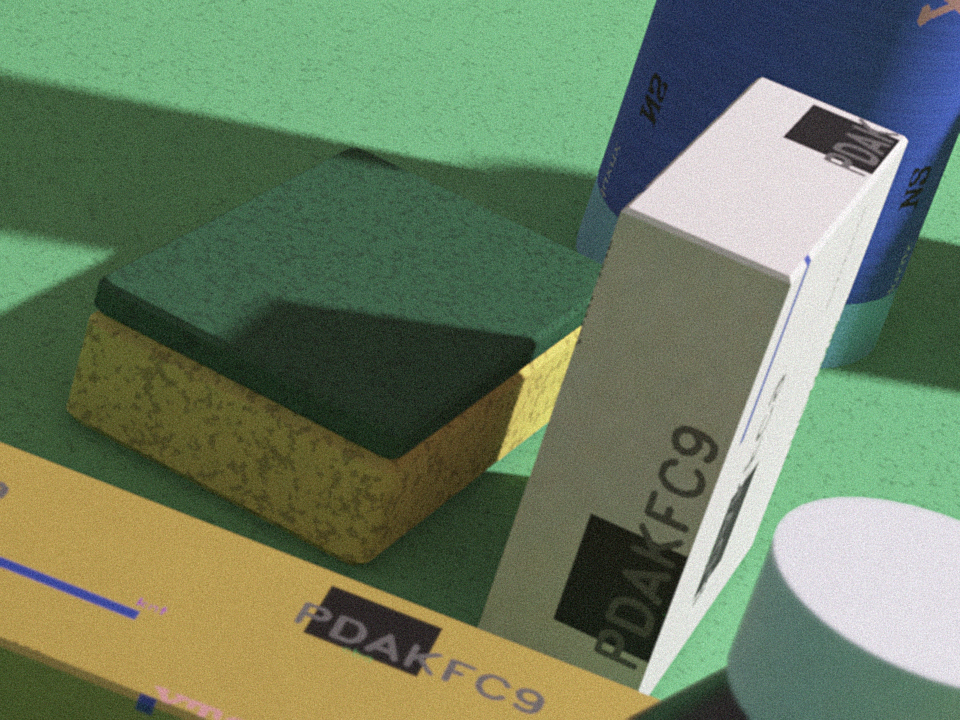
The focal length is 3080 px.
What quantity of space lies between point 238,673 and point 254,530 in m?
0.11

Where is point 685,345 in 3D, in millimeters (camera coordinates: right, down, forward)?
(30, -2, 454)

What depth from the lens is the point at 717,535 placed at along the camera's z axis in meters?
0.49

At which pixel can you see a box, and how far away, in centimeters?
(689, 383), 45.6 centimeters

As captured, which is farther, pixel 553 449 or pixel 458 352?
pixel 458 352

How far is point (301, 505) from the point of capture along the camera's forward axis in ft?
1.64

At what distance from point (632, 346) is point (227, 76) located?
22.8 cm

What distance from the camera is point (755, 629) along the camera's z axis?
0.881ft

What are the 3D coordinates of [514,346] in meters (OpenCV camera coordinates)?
(0.006, -0.002, 0.527)

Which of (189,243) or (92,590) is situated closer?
(92,590)

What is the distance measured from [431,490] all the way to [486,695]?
10.9 centimetres

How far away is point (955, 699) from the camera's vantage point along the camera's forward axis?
0.26m

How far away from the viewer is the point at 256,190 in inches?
24.31

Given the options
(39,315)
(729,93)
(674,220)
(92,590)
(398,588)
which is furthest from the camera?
(729,93)

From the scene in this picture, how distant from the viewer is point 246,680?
396mm

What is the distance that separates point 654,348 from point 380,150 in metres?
0.21

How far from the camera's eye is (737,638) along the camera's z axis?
10.77 inches

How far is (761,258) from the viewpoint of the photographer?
1.469 feet
